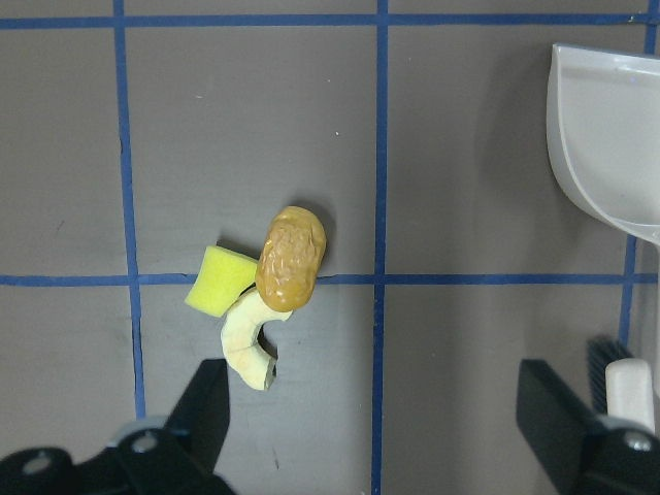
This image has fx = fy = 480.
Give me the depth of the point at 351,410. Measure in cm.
47.1 cm
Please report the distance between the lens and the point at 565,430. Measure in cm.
11.0 cm
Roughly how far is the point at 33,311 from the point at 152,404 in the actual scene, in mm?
147 mm
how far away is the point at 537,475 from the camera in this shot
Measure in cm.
47.4 cm
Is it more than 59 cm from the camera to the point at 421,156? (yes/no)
No
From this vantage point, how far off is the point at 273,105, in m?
0.445 m
